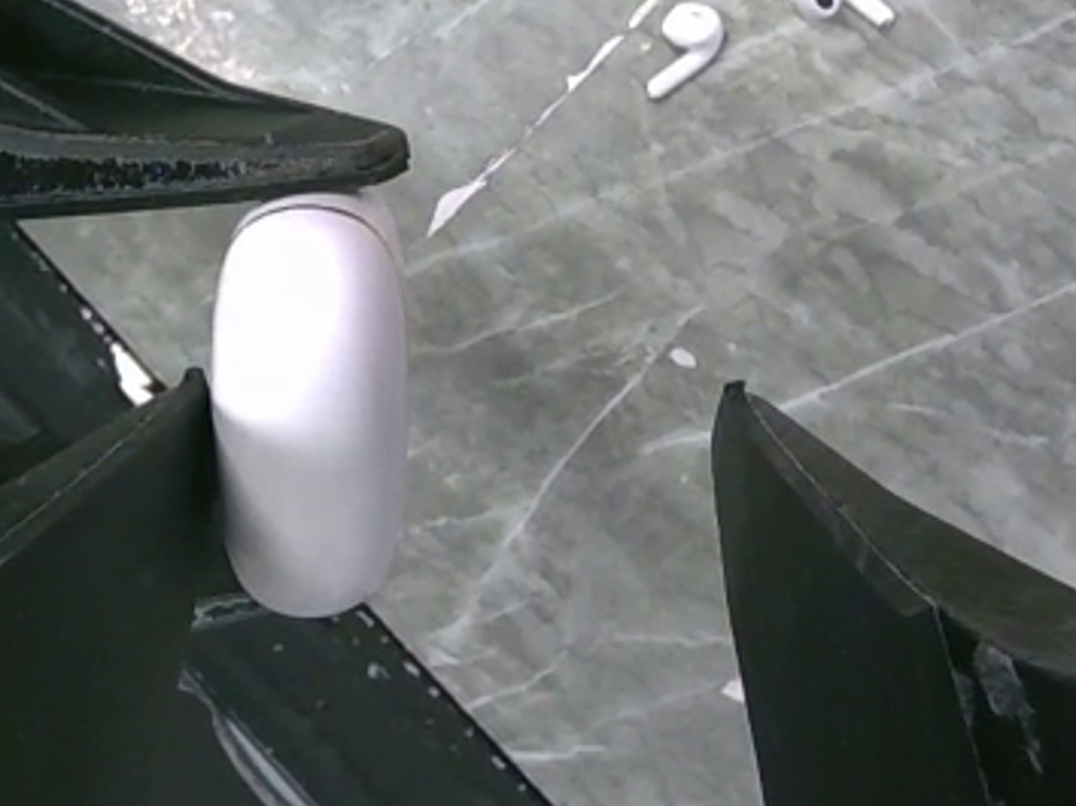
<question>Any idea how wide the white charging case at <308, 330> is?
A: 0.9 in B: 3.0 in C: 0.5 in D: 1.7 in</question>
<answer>A</answer>
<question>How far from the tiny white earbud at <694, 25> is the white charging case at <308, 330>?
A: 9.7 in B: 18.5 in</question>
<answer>A</answer>
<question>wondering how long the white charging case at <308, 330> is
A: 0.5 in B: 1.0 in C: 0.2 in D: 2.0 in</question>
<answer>D</answer>
